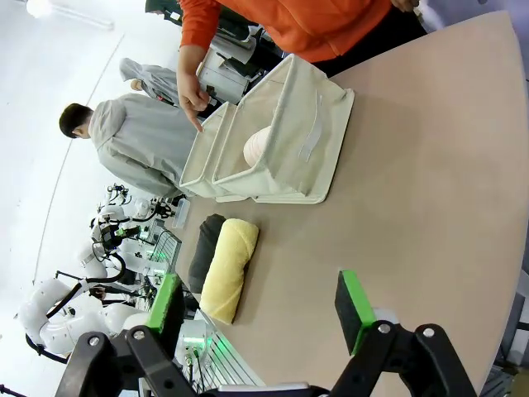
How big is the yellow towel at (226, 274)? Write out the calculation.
Physical span: about 21.0 cm
Edges: (213, 318), (242, 221)
Span in the image = sqrt((242 - 213)^2 + (318 - 221)^2) = 101 px
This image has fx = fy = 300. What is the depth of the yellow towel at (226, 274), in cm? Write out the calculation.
Distance = focal length * physical span / span in the image = 300 * 21.0 / 101 = 62.4 cm
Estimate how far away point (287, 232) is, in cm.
54.6
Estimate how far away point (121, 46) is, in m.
4.470
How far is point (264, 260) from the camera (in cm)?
58.5
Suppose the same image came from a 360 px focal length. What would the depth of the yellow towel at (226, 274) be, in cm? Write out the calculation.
Distance = focal length * physical span / span in the image = 360 * 21.0 / 101 = 74.9 cm
